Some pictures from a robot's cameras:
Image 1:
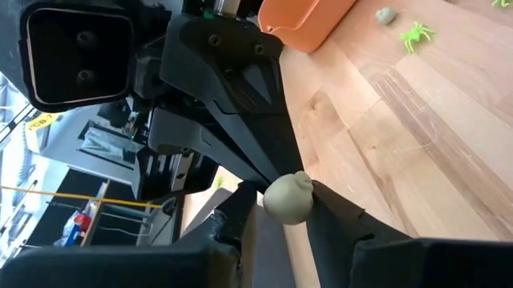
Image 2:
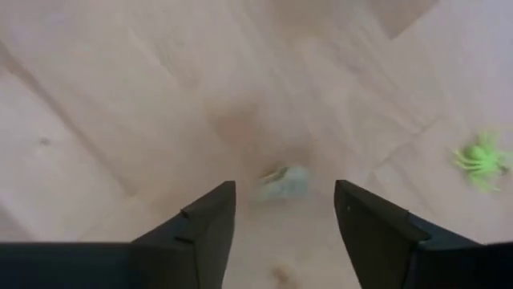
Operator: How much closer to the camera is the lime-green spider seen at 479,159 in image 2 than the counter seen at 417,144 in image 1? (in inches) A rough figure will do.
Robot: 3
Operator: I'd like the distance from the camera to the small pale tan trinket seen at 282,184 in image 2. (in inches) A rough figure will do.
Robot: 5
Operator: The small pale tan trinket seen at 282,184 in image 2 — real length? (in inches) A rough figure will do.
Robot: 1
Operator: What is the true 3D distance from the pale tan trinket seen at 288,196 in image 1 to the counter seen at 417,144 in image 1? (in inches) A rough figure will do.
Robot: 7
